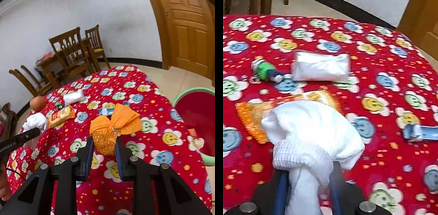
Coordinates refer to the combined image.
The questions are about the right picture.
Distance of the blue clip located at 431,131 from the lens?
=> 24.3cm
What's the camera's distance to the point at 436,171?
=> 21.7cm
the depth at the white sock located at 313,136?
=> 11.1cm
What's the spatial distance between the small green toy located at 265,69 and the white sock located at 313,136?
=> 15.7cm
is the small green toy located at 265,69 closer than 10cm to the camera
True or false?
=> False
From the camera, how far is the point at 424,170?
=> 21.4cm
